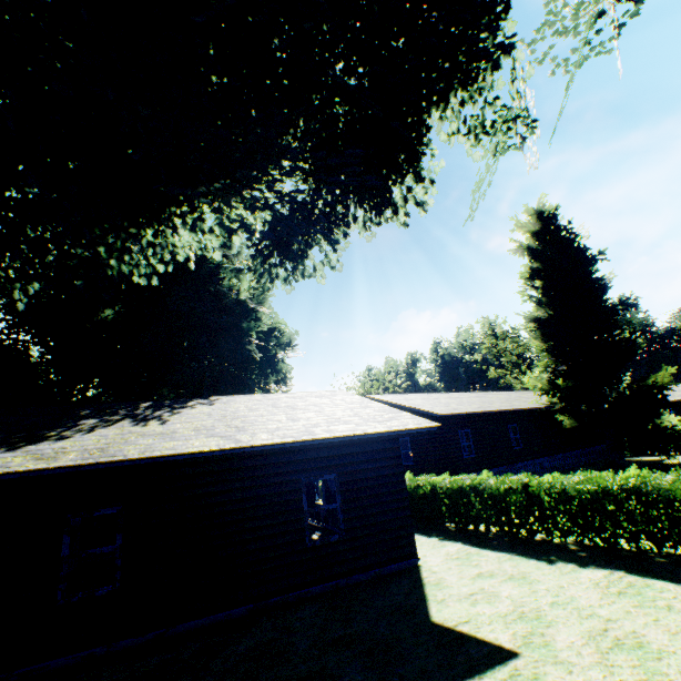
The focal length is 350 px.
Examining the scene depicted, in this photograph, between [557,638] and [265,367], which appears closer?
[557,638]

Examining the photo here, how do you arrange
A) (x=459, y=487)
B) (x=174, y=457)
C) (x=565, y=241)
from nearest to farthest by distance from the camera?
(x=174, y=457) < (x=459, y=487) < (x=565, y=241)

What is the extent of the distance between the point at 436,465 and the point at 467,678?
606 inches

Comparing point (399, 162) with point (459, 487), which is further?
point (459, 487)

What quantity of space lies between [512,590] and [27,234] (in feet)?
49.8

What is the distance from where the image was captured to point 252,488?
28.6 feet

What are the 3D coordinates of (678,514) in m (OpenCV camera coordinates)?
(7.96, 4.10, 8.28)

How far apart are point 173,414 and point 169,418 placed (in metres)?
0.61

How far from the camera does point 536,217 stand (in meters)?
28.1

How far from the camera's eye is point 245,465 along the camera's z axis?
884cm

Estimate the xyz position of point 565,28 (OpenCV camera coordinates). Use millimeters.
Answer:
(6469, -8991, 10294)

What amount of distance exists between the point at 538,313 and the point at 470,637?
2586 cm

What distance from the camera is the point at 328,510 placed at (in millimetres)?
15426

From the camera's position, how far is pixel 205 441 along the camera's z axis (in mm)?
7985

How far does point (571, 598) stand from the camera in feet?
22.1

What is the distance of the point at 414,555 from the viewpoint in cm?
968

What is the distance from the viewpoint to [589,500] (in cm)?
909

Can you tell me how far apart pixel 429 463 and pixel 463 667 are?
15.5 m

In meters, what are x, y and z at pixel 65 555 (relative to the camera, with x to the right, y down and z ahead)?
(-5.49, 4.30, 7.08)

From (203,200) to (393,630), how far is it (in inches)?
312

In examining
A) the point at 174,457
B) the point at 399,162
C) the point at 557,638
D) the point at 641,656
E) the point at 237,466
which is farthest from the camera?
the point at 399,162

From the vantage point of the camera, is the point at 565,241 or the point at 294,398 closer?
the point at 294,398

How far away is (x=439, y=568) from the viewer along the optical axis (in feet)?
30.3
